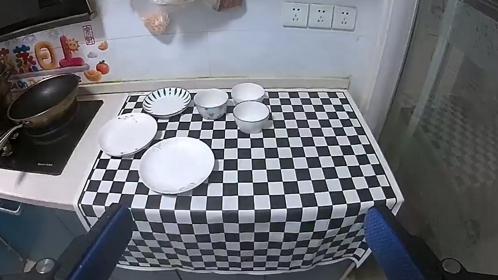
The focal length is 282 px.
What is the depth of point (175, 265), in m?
0.82
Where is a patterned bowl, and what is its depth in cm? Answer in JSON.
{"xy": [211, 104], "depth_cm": 93.6}
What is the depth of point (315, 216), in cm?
66.6
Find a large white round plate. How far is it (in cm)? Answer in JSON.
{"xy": [177, 165], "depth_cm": 76.1}
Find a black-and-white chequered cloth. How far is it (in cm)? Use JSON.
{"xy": [286, 181], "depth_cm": 72.9}
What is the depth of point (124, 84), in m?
1.06
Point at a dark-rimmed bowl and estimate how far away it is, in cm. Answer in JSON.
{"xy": [251, 116], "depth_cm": 86.8}
